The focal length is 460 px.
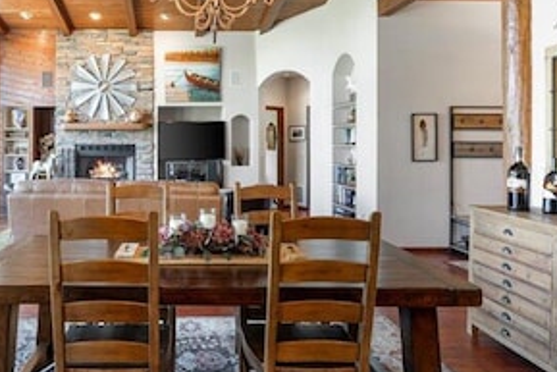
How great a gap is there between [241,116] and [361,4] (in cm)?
322

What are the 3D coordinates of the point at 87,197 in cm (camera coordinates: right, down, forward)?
(-215, 13, 482)

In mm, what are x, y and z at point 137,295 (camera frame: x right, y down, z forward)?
(-584, 441, 1817)

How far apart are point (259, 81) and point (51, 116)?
412 cm

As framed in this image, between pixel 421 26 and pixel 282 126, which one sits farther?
pixel 282 126

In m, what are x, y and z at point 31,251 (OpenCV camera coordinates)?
(-1.26, 0.33, 2.15)

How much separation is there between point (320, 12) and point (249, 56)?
178 centimetres

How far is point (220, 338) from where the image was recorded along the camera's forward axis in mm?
3197

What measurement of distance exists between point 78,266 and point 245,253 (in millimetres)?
877

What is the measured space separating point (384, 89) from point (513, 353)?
3260 mm

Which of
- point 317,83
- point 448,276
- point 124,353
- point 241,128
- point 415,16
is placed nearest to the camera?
point 124,353

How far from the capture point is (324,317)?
1801mm

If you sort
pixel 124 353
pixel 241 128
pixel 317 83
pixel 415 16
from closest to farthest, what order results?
1. pixel 124 353
2. pixel 415 16
3. pixel 317 83
4. pixel 241 128

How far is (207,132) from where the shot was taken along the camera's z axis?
8317 millimetres

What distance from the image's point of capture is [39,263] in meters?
1.96

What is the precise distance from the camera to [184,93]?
829 cm

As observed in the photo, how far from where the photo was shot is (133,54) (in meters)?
8.07

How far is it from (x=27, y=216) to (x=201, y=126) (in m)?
4.02

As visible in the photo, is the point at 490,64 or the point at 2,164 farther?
the point at 2,164

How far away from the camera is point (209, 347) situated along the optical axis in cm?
302

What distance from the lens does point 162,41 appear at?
8.19 metres

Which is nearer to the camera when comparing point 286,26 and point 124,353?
point 124,353

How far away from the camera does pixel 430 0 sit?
577cm
